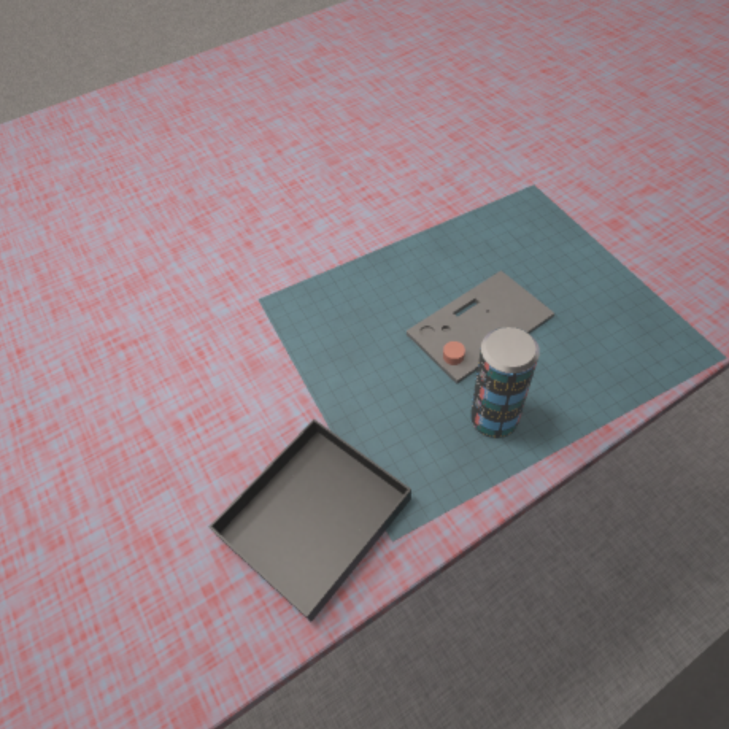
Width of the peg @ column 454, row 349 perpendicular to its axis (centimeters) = 2.5
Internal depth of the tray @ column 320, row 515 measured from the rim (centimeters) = 2.5
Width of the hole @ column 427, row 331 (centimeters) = 1.8
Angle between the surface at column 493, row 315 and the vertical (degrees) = 90
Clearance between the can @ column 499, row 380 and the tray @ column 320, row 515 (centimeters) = 10.5
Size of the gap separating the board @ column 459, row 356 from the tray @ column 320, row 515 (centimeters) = 14.4
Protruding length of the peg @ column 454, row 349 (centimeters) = 1.4
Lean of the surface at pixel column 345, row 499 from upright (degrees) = 90
